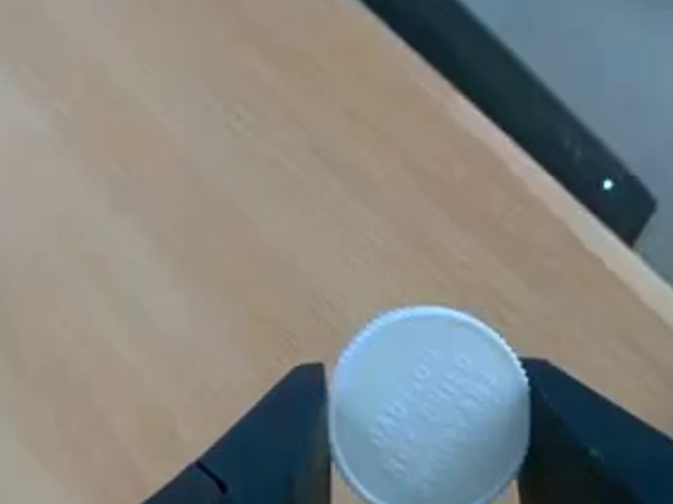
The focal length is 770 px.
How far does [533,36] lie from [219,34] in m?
1.059

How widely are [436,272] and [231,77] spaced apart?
7.9 centimetres

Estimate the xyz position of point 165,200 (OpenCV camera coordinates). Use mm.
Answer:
(-47, -14, 213)

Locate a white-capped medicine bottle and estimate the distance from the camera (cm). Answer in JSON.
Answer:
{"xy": [426, 417], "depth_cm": 9.5}

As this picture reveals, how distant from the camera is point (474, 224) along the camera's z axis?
21.1cm

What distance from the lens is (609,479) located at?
0.227 ft

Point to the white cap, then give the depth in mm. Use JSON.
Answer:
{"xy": [386, 457], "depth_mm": 95}

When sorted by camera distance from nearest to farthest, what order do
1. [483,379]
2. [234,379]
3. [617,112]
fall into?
[483,379]
[234,379]
[617,112]

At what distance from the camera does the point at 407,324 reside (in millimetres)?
98

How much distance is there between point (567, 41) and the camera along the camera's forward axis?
1186mm

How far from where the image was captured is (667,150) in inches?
45.75

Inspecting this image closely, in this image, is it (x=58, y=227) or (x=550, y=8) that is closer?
(x=58, y=227)

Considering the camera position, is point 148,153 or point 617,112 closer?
point 148,153

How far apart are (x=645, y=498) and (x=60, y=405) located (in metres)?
0.172

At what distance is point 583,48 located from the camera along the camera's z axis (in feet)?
3.885

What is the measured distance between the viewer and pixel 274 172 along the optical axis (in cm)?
21.4

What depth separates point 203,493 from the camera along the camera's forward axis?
2.67 inches

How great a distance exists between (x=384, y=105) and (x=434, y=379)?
133mm

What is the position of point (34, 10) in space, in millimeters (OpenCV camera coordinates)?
(-86, -69, 221)
